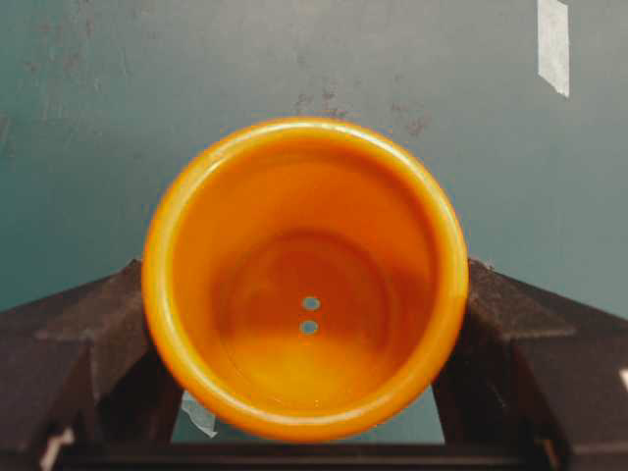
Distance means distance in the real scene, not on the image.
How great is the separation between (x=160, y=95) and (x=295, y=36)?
0.056 m

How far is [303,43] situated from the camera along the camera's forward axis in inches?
9.36

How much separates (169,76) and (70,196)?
0.189 ft

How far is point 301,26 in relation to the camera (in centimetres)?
23.9

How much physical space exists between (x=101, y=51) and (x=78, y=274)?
8.5 centimetres

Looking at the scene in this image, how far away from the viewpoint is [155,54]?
235mm

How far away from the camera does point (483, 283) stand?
0.107 metres

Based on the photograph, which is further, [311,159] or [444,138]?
[444,138]

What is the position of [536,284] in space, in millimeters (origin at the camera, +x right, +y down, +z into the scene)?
(83, 19, 222)

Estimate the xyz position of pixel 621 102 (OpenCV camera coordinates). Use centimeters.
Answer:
(12.2, -4.9, 23.7)

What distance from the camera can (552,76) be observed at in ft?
0.781

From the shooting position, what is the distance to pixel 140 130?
22.9 cm

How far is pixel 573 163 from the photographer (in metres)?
0.231

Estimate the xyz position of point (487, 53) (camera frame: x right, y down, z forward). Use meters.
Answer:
(0.071, -0.068, 0.239)

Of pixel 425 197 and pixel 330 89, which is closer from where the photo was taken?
pixel 425 197

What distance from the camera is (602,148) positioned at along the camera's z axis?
233mm

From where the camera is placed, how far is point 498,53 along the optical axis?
0.239 m

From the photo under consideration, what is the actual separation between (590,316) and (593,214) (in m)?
0.153

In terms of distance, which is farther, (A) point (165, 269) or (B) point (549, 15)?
(B) point (549, 15)

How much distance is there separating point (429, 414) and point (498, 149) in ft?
0.326

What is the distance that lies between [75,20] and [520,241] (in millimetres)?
186
